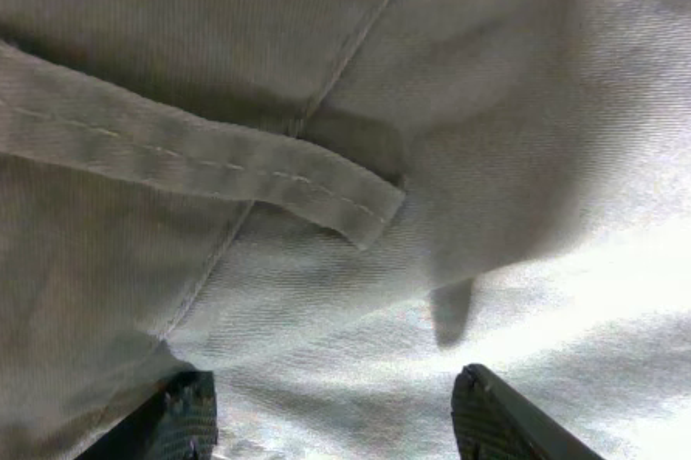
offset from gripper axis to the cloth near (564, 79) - right 4 cm, up 6 cm
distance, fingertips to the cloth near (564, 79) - 7 cm
